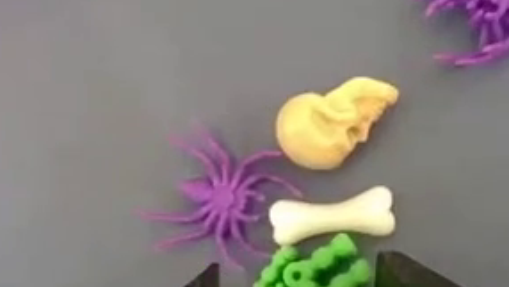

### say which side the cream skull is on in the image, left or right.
right

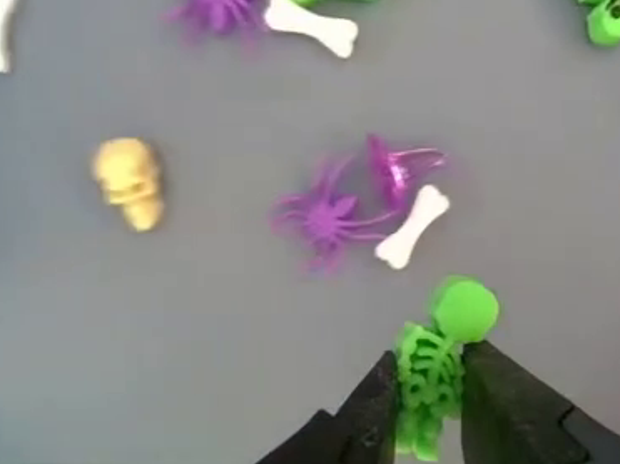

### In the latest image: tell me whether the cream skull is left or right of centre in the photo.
left

